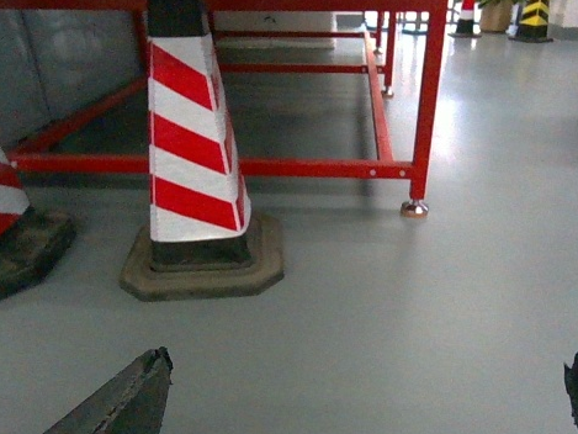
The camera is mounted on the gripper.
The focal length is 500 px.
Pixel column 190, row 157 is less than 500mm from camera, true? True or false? False.
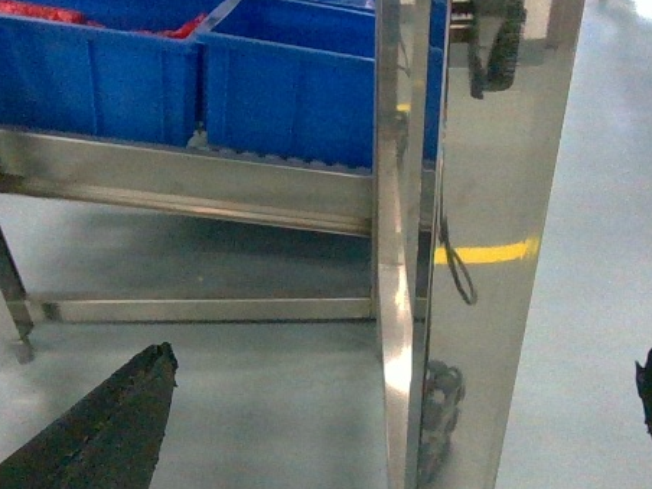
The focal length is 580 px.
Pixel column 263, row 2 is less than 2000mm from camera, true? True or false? True.
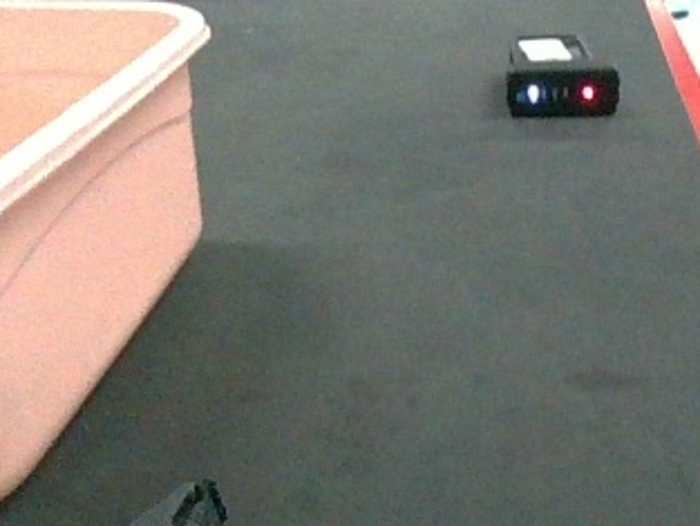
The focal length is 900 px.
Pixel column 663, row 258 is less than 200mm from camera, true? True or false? False.
